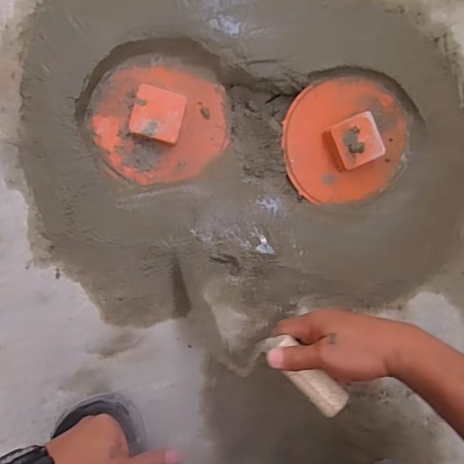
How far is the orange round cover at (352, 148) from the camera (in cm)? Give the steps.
Edge pixels: (344, 77), (344, 203)
True span ≈ 15.6 cm
Span in pixels = 203 - 77 = 126 px
Focal length ≈ 440 px
Depth = focal length × true span / span in pixels = 440 × 15.6 / 126 = 54.5 cm
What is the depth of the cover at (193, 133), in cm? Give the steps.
Edge pixels: (90, 125), (226, 125)
True span ≈ 16.2 cm
Span in pixels = 226 - 90 = 136 px
Depth = focal length × true span / span in pixels = 440 × 16.2 / 136 = 52.4 cm
